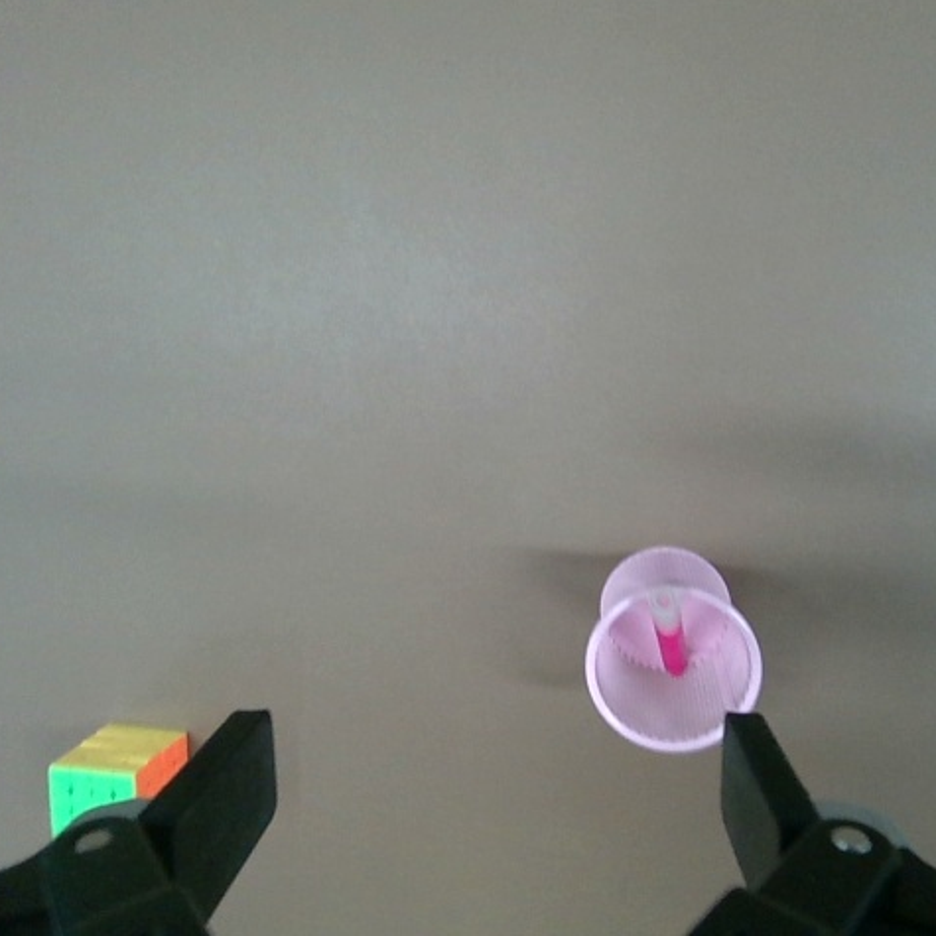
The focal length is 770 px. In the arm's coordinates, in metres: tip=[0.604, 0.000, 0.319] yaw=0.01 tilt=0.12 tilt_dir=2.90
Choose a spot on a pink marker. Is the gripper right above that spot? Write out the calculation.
Pink marker: at (667, 631)
Going straight down, the gripper lands at: (593, 539)
Error right in the picture ≈ 0.046 m
Error up in the picture ≈ -0.055 m
Picture right, in the arm's axes = (cos(yaw), sin(yaw)) = (cos(0.01), sin(0.01)) = (1.000, 0.010)
Picture up, in the arm's axes = (-sin(yaw), cos(yaw)) = (-0.010, 1.000)
Move = error right · picture right + error up · picture up = 0.046 · (1.000, 0.010) + (-0.055) · (-0.010, 1.000) = (0.047, -0.055) m
Target = tip + move = (0.604, 0.000) + (0.047, -0.055) = (0.651, -0.055) m
Length of the move = √(0.047² + (-0.055)²) = 0.072 m
Lined up (within 0.02 m)? 0.072 ≥ 0.02, so no
